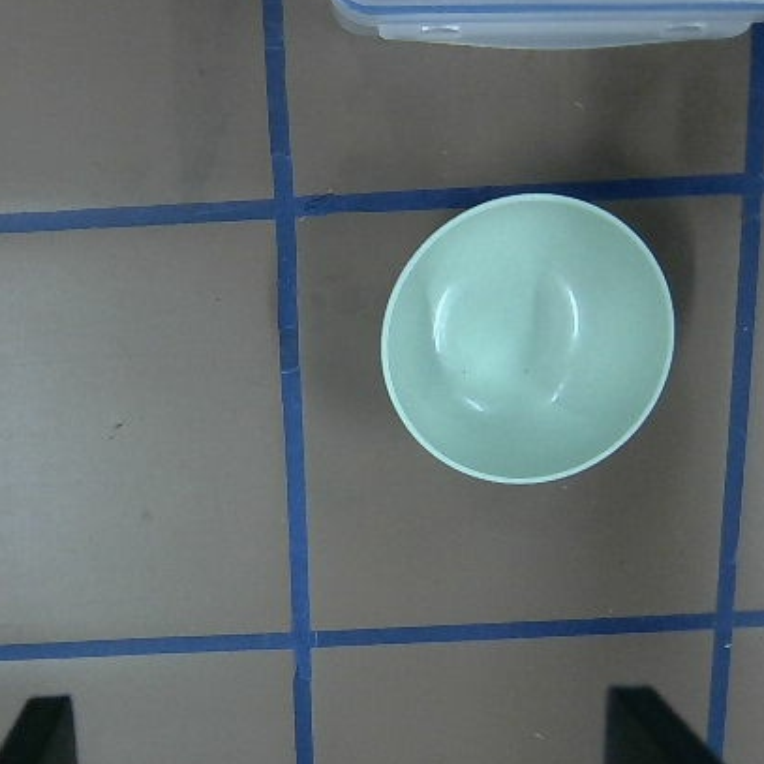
offset from gripper axis to the green bowl at (526,348)	12.0 cm right and 5.0 cm up
forward gripper travel left to the green bowl at (526,348)	30.0 cm
